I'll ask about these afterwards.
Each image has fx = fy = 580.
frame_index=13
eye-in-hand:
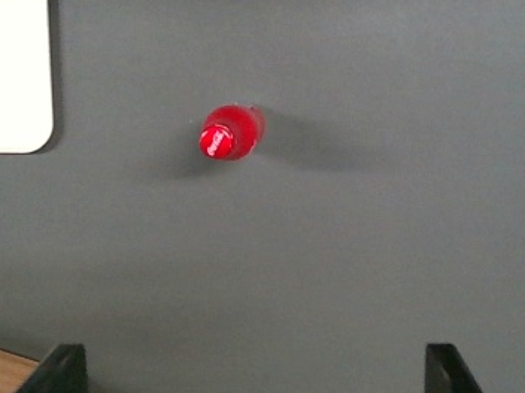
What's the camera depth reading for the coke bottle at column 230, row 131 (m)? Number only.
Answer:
0.471
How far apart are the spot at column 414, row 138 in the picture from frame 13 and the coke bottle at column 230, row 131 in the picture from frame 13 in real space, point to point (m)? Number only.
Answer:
0.254
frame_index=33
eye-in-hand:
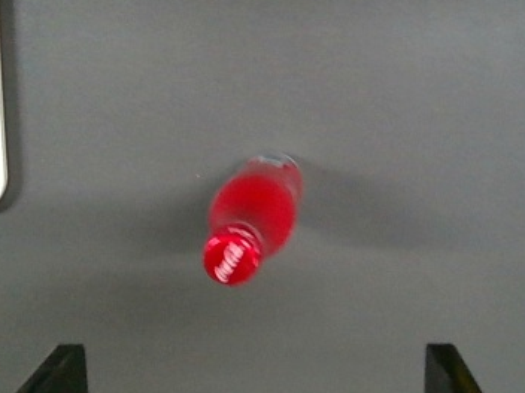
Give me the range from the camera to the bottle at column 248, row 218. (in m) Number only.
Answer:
0.302
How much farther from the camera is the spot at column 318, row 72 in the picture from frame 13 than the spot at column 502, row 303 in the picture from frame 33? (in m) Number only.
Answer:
0.163
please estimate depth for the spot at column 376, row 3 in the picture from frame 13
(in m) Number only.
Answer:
0.607
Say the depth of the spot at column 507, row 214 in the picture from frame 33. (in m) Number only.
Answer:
0.445
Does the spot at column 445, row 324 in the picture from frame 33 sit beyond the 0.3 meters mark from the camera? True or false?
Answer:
true
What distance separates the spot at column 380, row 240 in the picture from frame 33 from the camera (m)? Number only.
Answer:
0.459
